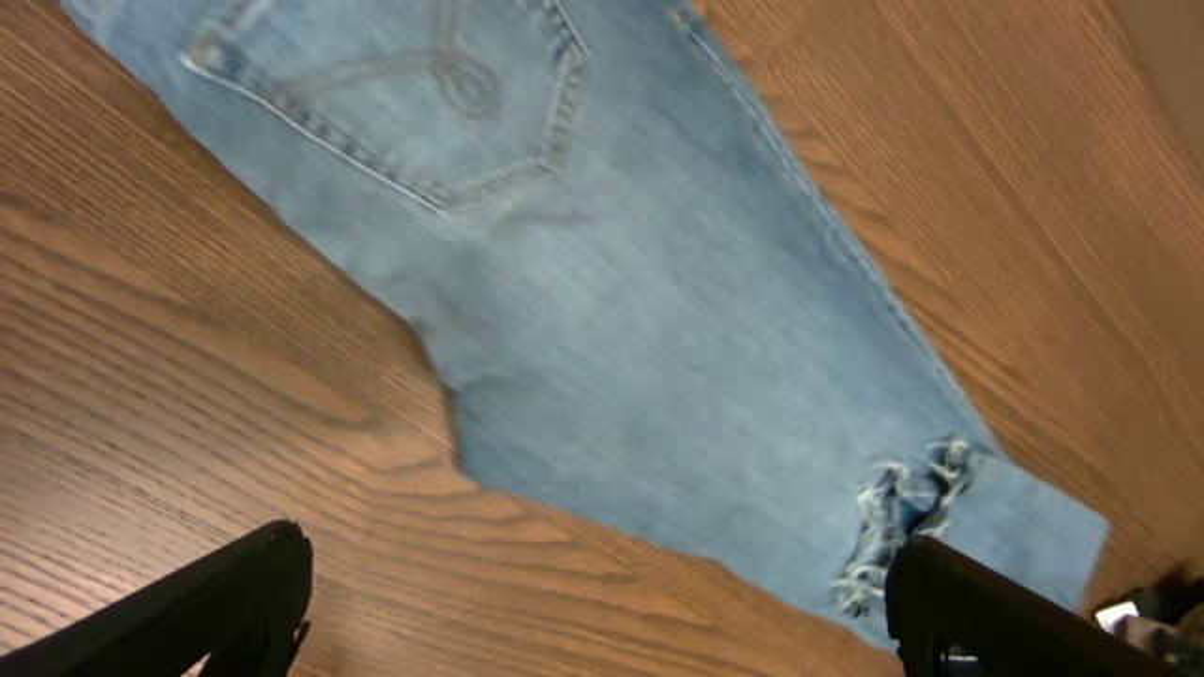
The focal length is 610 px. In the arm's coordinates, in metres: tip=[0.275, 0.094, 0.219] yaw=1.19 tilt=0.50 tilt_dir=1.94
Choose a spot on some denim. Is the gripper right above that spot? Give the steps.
Denim: pixel (520, 153)
Spot straight below the gripper: (432, 355)
Offset right in the image ≈ 0.044 m
Offset up in the image ≈ 0.100 m
Image right, in the arm's axes = (cos(yaw), sin(yaw)) = (cos(1.19), sin(1.19)) = (0.372, 0.928)
Image up, in the arm's axes = (-sin(yaw), cos(yaw)) = (-0.928, 0.372)
Move = offset right × image right + offset up × image up = 0.044 × (0.372, 0.928) + 0.100 × (-0.928, 0.372) = (-0.076, 0.078) m
Goal = tip + move = (0.275, 0.094) + (-0.076, 0.078) = (0.199, 0.172) m
Length of the move = √((-0.076)² + 0.078²) = 0.109 m
Lined up (within 0.02 m)? 0.109 ≥ 0.02, so no
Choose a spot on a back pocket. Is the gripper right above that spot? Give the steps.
Back pocket: pixel (427, 85)
Spot straight below the gripper: (432, 355)
Offset right in the image ≈ 0.000 m
Offset up in the image ≈ 0.128 m
Image right, in the arm's axes = (cos(yaw), sin(yaw)) = (cos(1.19), sin(1.19)) = (0.372, 0.928)
Image up, in the arm's axes = (-sin(yaw), cos(yaw)) = (-0.928, 0.372)
Move = offset right × image right + offset up × image up = 0.000 × (0.372, 0.928) + 0.128 × (-0.928, 0.372) = (-0.119, 0.048) m
Goal = tip + move = (0.275, 0.094) + (-0.119, 0.048) = (0.156, 0.142) m
Length of the move = √((-0.119)² + 0.048²) = 0.128 m
Lined up (within 0.02 m)? 0.128 ≥ 0.02, so no
